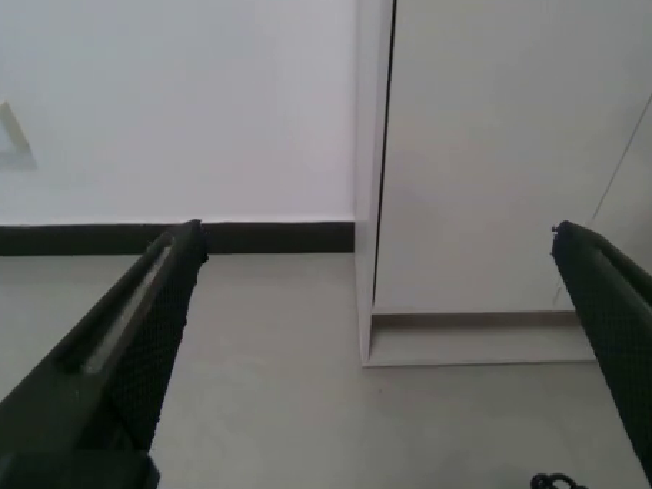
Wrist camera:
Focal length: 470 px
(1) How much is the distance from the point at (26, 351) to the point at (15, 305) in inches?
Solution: 3.7 inches
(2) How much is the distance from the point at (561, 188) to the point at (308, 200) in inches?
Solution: 15.3 inches
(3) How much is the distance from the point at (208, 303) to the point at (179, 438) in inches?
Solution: 8.1 inches
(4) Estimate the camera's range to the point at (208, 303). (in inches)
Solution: 27.9 inches
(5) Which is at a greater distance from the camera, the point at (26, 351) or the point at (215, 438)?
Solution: The point at (26, 351)
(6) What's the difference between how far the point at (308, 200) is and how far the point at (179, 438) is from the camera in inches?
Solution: 6.3 inches
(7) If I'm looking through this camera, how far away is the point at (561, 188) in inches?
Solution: 16.7 inches
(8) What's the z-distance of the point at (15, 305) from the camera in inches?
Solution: 28.0 inches
